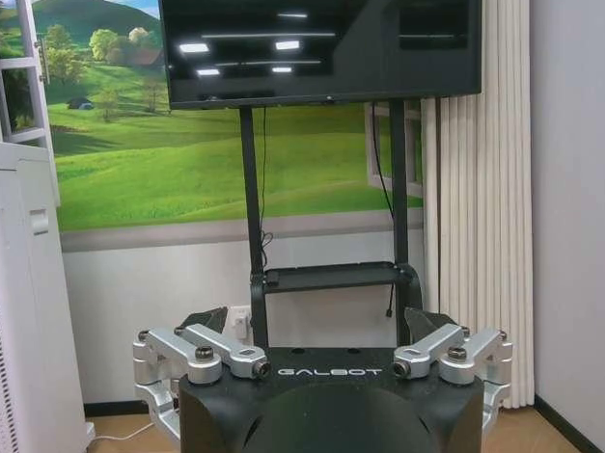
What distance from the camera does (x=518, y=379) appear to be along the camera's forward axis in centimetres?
134.6

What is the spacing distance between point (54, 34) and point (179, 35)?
0.60 m

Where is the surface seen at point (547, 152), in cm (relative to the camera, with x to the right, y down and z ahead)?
(82.5, -24.9, 127.4)

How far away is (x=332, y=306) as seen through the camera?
1510 millimetres

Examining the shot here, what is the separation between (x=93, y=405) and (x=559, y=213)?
6.220 ft

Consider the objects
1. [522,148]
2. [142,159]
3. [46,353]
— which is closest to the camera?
[46,353]

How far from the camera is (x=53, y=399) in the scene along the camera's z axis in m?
1.11

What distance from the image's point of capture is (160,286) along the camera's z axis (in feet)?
4.85

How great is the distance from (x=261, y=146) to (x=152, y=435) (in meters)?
1.16

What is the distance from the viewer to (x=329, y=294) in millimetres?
1489

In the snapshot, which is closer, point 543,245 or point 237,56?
point 237,56

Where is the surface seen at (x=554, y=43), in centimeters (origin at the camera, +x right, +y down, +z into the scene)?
(80.2, -58.3, 120.6)

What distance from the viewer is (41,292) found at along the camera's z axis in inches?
42.89

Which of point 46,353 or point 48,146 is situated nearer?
point 46,353

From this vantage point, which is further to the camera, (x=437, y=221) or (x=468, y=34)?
(x=437, y=221)

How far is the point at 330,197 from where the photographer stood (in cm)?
145.3

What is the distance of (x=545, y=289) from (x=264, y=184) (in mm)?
1082

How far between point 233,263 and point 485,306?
3.127 ft

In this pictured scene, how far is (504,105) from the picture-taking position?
4.212 ft

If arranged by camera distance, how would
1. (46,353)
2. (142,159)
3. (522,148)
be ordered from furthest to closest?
(142,159) → (522,148) → (46,353)

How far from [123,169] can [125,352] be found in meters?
0.72

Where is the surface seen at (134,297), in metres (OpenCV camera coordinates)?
(-0.664, 0.281, 1.480)

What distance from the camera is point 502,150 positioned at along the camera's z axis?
4.272 ft
